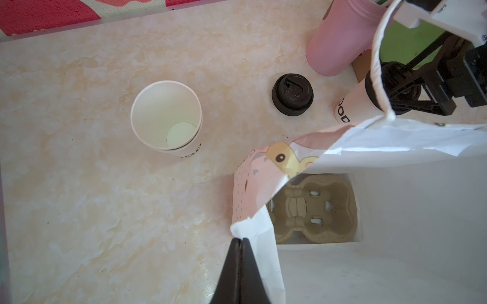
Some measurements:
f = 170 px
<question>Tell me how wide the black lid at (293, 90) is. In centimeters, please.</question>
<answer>8.5 centimeters</answer>
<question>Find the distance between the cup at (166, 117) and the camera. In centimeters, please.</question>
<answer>28.8 centimeters</answer>
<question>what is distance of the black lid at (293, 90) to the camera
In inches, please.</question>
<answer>14.2 inches</answer>
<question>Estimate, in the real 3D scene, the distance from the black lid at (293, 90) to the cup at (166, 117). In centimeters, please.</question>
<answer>25.6 centimeters</answer>
